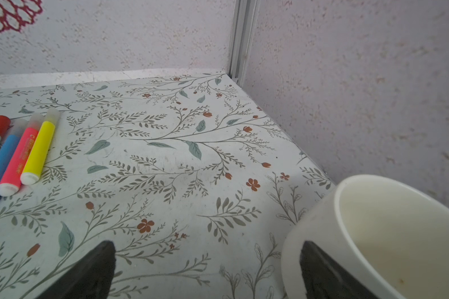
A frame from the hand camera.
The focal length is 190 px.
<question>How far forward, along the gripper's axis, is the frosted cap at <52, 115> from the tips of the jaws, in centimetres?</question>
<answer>22.0 cm.</answer>
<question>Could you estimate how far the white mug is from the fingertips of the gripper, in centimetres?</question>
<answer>14.4 cm.</answer>
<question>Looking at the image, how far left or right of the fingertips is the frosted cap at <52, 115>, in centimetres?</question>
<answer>23.7 cm to the left.</answer>
